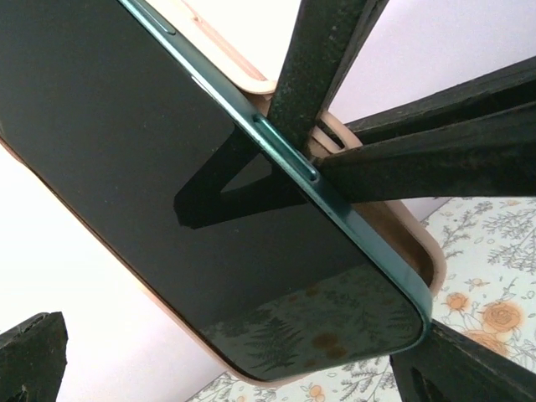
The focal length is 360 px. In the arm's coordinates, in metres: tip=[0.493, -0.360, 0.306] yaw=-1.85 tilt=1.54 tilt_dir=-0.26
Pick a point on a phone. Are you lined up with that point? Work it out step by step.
Phone: pixel (94, 91)
Spot straight below the gripper: (273, 384)
Offset right in the image ≈ 0.005 m, ignoring height (the point only appears left of the landing spot because of the viewpoint)
Offset up in the image ≈ 0.017 m
Image right, in the arm's axes = (cos(yaw), sin(yaw)) = (cos(-1.85), sin(-1.85)) = (-0.276, -0.961)
Image up, in the arm's axes = (-sin(yaw), cos(yaw)) = (0.961, -0.276)
Move = offset right × image right + offset up × image up = 0.005 × (-0.276, -0.961) + 0.017 × (0.961, -0.276) = (0.015, -0.009) m
Goal = tip + move = (0.493, -0.360) + (0.015, -0.009) = (0.508, -0.369) m
Length of the move = √(0.015² + (-0.009)²) = 0.017 m
Lined up (within 0.02 m)? 0.017 < 0.02, so yes
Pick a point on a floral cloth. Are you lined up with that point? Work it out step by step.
Floral cloth: pixel (503, 301)
Spot straight below the gripper: (273, 384)
Offset right in the image ≈ 0.132 m
Offset up in the image ≈ 0.189 m
Image right, in the arm's axes = (cos(yaw), sin(yaw)) = (cos(-1.85), sin(-1.85)) = (-0.276, -0.961)
Image up, in the arm's axes = (-sin(yaw), cos(yaw)) = (0.961, -0.276)
Move = offset right × image right + offset up × image up = 0.132 × (-0.276, -0.961) + 0.189 × (0.961, -0.276) = (0.145, -0.179) m
Goal = tip + move = (0.493, -0.360) + (0.145, -0.179) = (0.638, -0.539) m
Length of the move = √(0.145² + (-0.179)²) = 0.230 m
Lined up (within 0.02 m)? 0.230 ≥ 0.02, so no
